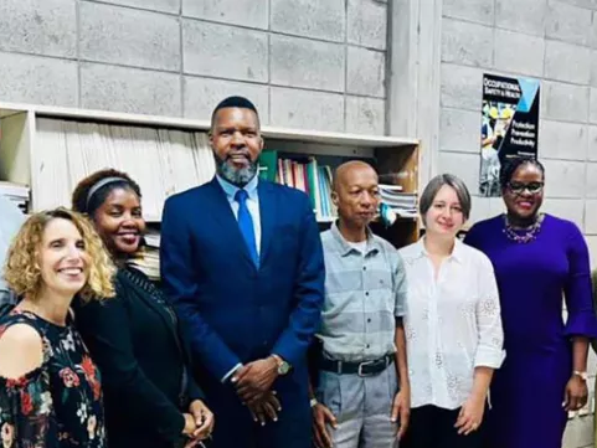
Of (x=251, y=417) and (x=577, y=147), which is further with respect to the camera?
(x=577, y=147)

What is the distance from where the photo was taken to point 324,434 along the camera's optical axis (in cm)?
226

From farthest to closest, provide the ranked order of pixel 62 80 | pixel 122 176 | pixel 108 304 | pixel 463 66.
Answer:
pixel 463 66
pixel 62 80
pixel 122 176
pixel 108 304

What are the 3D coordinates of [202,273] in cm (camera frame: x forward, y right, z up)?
(203, -29, -15)

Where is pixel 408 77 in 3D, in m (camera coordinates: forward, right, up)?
(3.37, 0.55, 0.73)

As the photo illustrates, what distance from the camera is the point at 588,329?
2.72 meters

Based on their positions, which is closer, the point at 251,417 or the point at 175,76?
the point at 251,417

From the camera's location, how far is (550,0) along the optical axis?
399 cm

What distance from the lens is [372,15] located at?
3.39 meters

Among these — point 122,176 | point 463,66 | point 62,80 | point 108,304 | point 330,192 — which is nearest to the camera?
point 108,304

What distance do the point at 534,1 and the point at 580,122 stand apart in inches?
30.9

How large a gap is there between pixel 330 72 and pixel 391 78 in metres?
0.37

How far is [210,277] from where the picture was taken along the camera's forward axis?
202cm

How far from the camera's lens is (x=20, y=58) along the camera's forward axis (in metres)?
2.39

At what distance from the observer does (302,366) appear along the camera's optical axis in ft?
7.04

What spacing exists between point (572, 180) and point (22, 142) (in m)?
3.27

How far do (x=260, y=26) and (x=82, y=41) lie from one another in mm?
849

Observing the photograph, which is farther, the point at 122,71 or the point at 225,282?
the point at 122,71

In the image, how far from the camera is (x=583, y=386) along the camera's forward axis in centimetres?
275

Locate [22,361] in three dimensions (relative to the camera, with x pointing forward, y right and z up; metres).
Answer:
(1.38, -0.59, -0.29)

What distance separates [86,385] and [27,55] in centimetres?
144

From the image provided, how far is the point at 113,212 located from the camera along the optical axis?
1868 mm

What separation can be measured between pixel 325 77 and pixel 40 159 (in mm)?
1570
